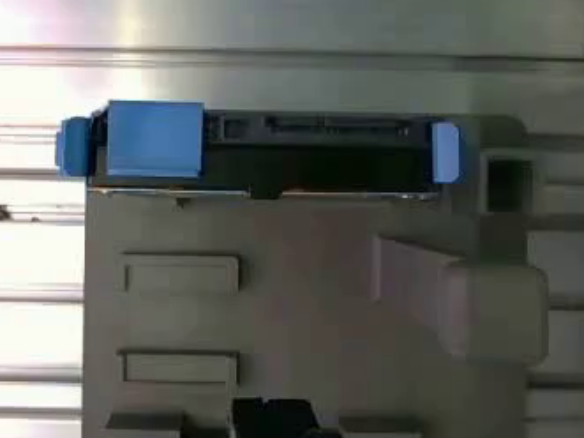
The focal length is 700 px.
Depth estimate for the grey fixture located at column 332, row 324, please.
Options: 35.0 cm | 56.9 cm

35.0 cm

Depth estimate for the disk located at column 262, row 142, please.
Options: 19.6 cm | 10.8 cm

19.6 cm

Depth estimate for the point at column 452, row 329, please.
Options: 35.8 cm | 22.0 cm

22.0 cm

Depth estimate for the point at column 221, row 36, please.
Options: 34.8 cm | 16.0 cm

34.8 cm

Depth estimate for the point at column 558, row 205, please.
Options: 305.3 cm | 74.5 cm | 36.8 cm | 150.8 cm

36.8 cm

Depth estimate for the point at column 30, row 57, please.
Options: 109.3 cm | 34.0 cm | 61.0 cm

34.0 cm

